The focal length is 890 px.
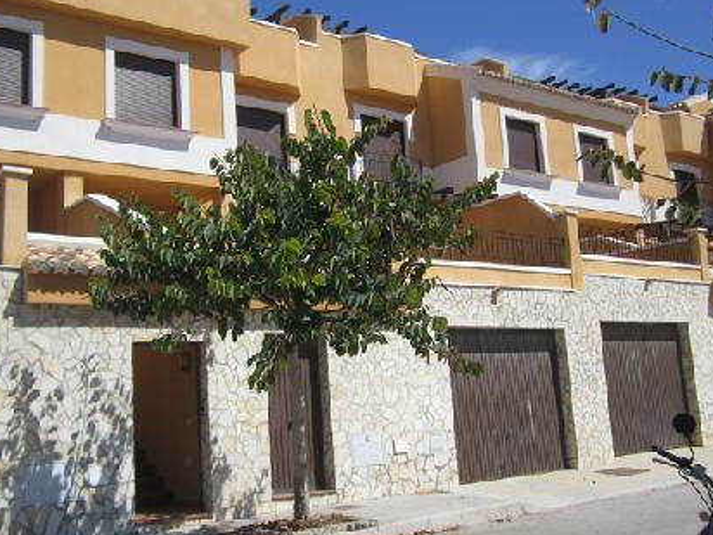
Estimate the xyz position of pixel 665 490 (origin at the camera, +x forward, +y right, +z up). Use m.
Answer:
(13.28, 4.43, -3.21)

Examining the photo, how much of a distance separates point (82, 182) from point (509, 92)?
36.0 ft

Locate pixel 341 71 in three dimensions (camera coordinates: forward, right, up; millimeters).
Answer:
(19351, -323, 4280)

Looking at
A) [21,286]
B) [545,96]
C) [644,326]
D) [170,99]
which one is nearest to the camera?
[21,286]

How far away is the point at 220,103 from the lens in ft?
51.6

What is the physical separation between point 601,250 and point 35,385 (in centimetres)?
1394

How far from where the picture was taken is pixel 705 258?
19647mm

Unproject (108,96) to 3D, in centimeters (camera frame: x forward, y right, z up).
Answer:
(1444, -412, 284)

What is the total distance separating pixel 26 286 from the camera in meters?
9.91

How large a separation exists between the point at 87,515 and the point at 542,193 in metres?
14.2

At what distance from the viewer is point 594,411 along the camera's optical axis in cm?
1616

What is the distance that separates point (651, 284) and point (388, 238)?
33.1 feet

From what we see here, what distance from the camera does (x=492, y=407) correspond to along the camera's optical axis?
48.3ft

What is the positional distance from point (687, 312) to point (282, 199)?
12374 mm

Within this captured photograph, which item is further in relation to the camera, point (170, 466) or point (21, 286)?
point (170, 466)

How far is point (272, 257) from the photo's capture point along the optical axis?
8653 mm

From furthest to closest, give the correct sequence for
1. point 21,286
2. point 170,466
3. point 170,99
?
point 170,99, point 170,466, point 21,286

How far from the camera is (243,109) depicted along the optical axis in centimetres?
1770

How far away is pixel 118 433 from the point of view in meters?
10.5

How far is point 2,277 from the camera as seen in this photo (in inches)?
387

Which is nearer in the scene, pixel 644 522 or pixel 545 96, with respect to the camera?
pixel 644 522

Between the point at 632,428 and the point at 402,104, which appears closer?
the point at 632,428

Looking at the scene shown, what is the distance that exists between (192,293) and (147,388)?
4609mm
